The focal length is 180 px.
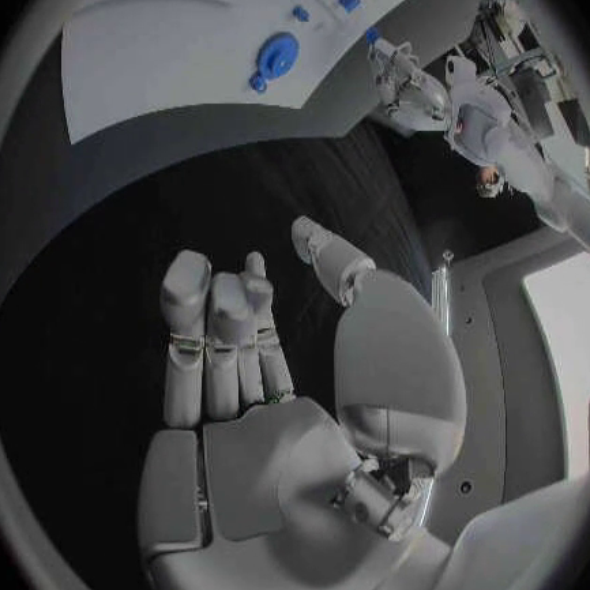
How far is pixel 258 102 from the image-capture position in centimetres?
23.7

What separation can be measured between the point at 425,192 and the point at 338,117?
2.828 meters

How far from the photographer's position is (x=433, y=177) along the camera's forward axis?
220.0cm

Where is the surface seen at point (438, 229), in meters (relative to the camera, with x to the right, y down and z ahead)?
(2.373, -0.866, 2.431)

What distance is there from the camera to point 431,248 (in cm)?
256.3

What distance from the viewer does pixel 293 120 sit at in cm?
36.1

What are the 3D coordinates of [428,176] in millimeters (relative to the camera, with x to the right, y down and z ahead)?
(2123, -1508, 2231)

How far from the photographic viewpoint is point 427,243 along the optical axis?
2.566 m

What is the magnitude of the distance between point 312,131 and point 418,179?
2.863 meters

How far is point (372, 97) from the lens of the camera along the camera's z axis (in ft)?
1.459

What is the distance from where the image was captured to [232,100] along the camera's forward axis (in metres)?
0.197

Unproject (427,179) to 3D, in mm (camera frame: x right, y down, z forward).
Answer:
(2107, -1477, 2258)

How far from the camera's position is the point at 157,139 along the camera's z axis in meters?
0.164

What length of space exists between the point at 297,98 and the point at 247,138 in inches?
4.74

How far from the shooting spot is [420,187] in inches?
92.40

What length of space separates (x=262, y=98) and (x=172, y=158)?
0.534 feet
